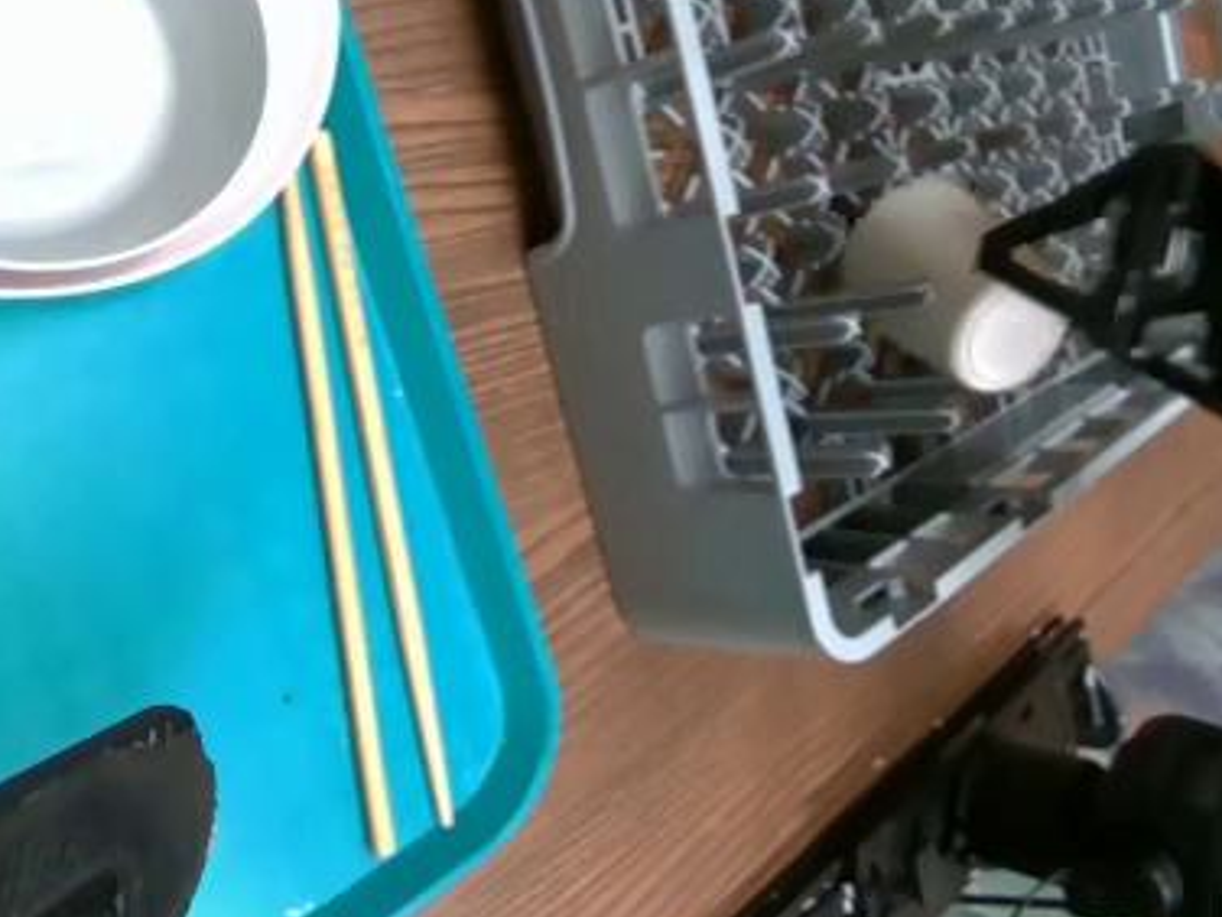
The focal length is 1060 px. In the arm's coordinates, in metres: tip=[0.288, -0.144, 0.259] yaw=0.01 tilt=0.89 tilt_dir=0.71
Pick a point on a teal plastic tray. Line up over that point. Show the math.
Teal plastic tray: pixel (4, 544)
Spot straight below the gripper: (43, 559)
Error right in the picture ≈ -0.009 m
Error up in the picture ≈ 0.005 m
Picture right, in the arm's axes = (cos(yaw), sin(yaw)) = (cos(0.01), sin(0.01)) = (1.000, 0.010)
Picture up, in the arm's axes = (-sin(yaw), cos(yaw)) = (-0.010, 1.000)
Move = error right × picture right + error up × picture up = -0.009 × (1.000, 0.010) + 0.005 × (-0.010, 1.000) = (-0.009, 0.005) m
Goal = tip + move = (0.288, -0.144) + (-0.009, 0.005) = (0.279, -0.139) m
Length of the move = √((-0.009)² + 0.005²) = 0.010 m
Lined up already (within 0.02 m)? 0.010 < 0.02, so yes
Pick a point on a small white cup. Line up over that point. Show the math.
Small white cup: pixel (979, 333)
Spot straight below the gripper: (43, 559)
Error right in the picture ≈ 0.303 m
Error up in the picture ≈ 0.082 m
Picture right, in the arm's axes = (cos(yaw), sin(yaw)) = (cos(0.01), sin(0.01)) = (1.000, 0.010)
Picture up, in the arm's axes = (-sin(yaw), cos(yaw)) = (-0.010, 1.000)
Move = error right × picture right + error up × picture up = 0.303 × (1.000, 0.010) + 0.082 × (-0.010, 1.000) = (0.302, 0.085) m
Goal = tip + move = (0.288, -0.144) + (0.302, 0.085) = (0.590, -0.059) m
Length of the move = √(0.302² + 0.085²) = 0.314 m
Lined up already (within 0.02 m)? 0.314 ≥ 0.02, so no
